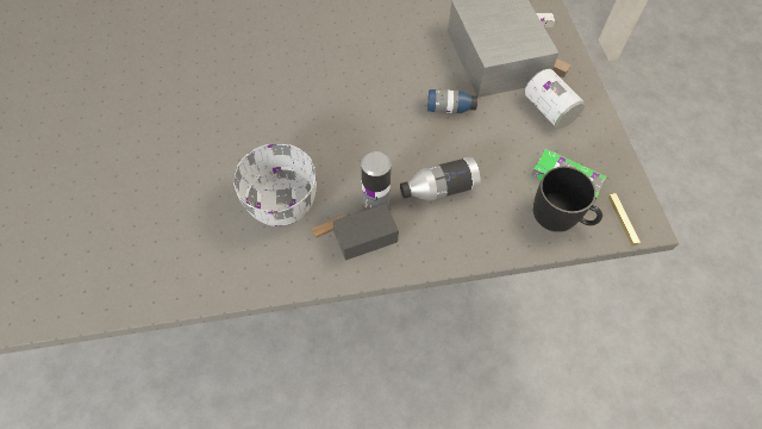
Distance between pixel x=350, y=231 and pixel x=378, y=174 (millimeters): 119
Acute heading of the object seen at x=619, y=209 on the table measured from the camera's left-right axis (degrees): 78
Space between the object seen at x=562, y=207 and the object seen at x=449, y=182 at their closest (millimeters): 105
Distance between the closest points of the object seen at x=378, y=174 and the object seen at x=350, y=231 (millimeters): 10
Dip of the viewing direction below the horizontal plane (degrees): 60
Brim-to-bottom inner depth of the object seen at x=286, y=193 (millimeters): 89
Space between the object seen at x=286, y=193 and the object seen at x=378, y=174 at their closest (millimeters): 83
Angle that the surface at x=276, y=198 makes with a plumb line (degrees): 90
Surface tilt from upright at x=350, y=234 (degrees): 90
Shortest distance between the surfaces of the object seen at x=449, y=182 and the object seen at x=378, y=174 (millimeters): 23
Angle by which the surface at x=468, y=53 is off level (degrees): 90
